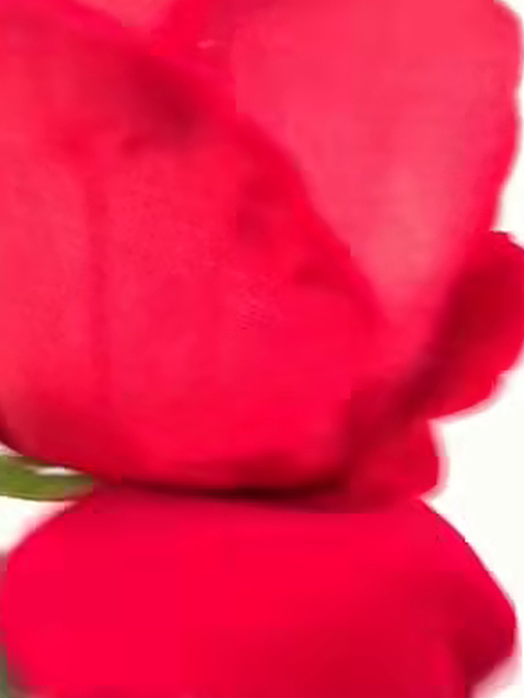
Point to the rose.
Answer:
[190, 330]

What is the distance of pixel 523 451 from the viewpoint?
128 millimetres

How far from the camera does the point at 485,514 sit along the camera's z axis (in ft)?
0.413

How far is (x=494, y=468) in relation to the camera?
0.127m

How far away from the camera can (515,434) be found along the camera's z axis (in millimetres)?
128
